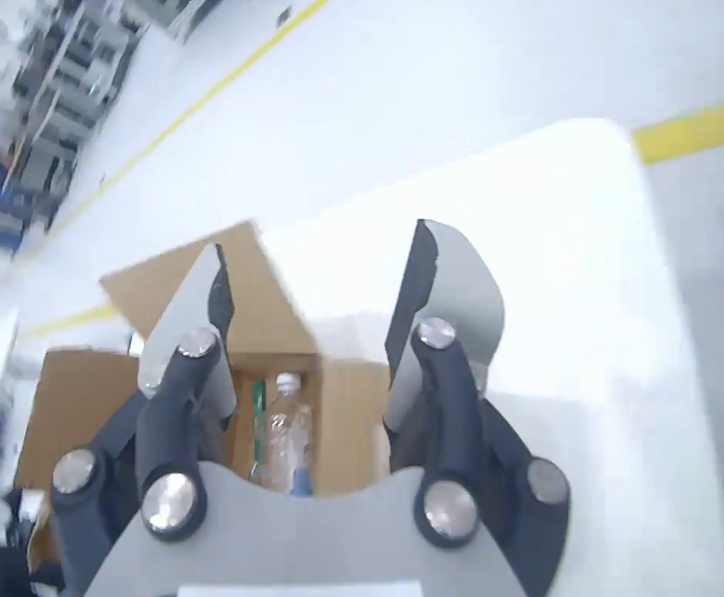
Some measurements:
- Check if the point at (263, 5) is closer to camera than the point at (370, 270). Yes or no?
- No.
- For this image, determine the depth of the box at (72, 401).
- ~15.9 inches.
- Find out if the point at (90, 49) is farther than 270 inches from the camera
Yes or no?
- No.
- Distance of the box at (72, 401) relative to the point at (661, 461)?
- ~22.4 inches.
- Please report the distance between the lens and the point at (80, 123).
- ~160.8 inches.
